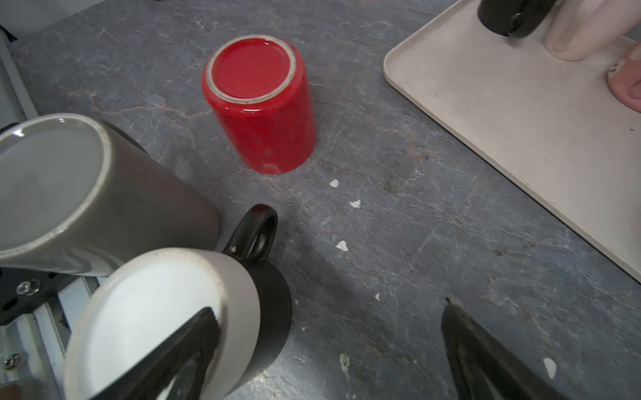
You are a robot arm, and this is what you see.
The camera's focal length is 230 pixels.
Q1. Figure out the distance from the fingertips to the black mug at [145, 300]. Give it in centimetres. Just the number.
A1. 8.0

